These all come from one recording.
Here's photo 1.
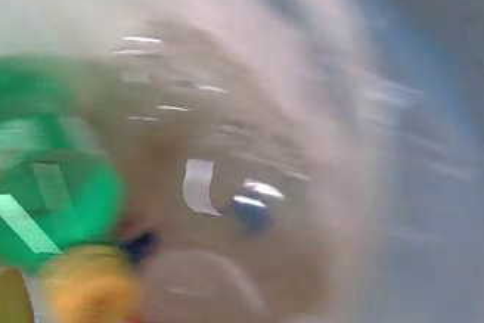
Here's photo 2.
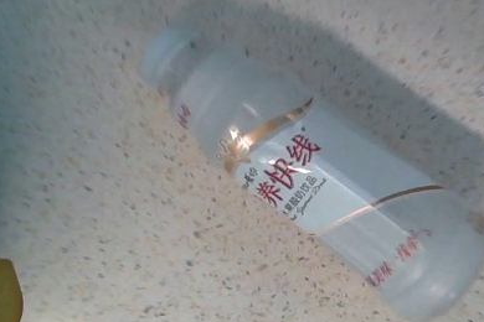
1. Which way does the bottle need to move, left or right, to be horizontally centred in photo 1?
right
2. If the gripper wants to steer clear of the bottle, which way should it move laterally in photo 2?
left
